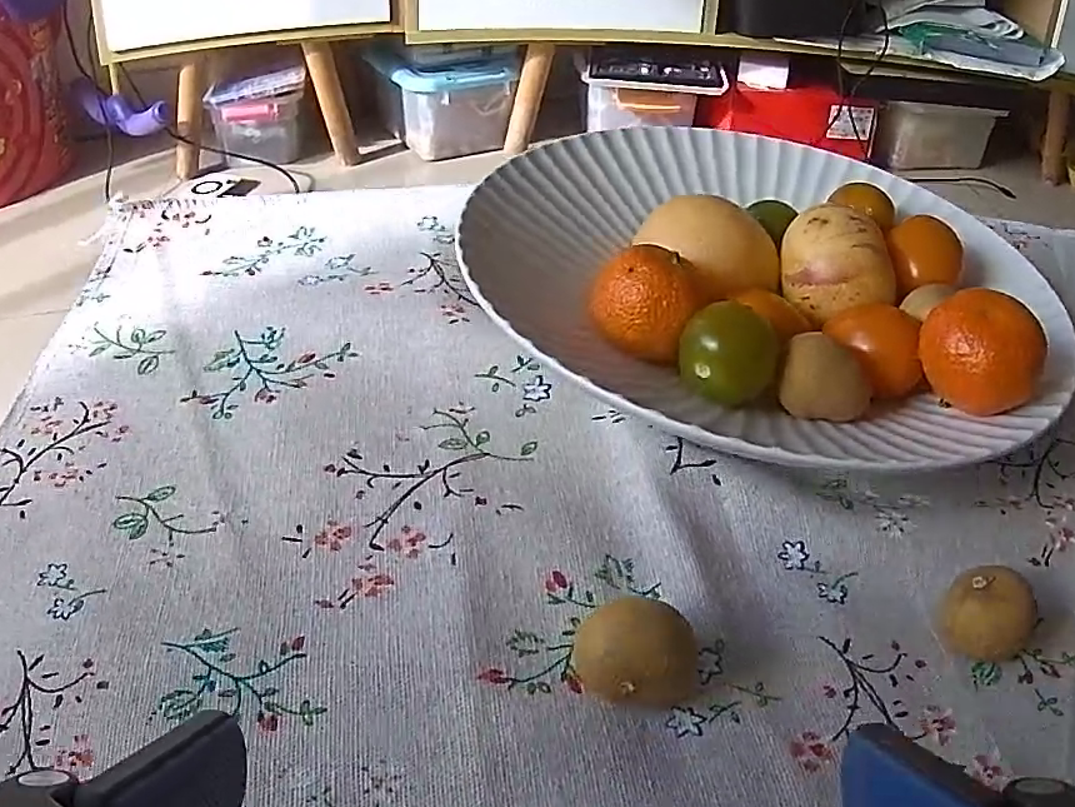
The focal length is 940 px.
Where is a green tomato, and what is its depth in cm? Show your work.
Position in the image: (729, 352)
Edges: (680, 341), (777, 366)
Size in the image = √((777 - 680)² + (366 - 341)²) = 100 px
Actual size ≈ 2.8 cm
Distance = focal length · actual size / size in the image = 940 · 2.8 / 100 = 26.3 cm
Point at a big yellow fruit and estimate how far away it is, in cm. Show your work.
Position in the image: (714, 233)
Edges: (660, 206), (779, 286)
Size in the image = √((779 - 660)² + (286 - 206)²) = 143 px
Actual size ≈ 4.7 cm
Distance = focal length · actual size / size in the image = 940 · 4.7 / 143 = 30.9 cm
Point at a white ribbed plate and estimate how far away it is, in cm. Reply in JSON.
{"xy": [561, 205], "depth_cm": 31.9}
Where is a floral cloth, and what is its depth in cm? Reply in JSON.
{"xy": [276, 482], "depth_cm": 25.0}
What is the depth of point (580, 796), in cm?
18.6
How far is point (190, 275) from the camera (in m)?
0.326
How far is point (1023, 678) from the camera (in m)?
0.217
